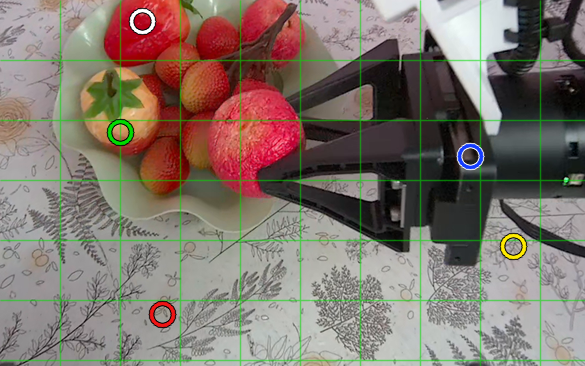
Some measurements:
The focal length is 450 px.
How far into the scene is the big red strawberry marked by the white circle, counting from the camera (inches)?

13.1 inches

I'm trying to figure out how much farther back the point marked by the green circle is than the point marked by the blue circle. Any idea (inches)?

4.6 inches

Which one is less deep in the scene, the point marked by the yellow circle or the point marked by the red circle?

the point marked by the red circle

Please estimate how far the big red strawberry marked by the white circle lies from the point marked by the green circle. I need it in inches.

3.7 inches

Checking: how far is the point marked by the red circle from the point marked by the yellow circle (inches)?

11.5 inches

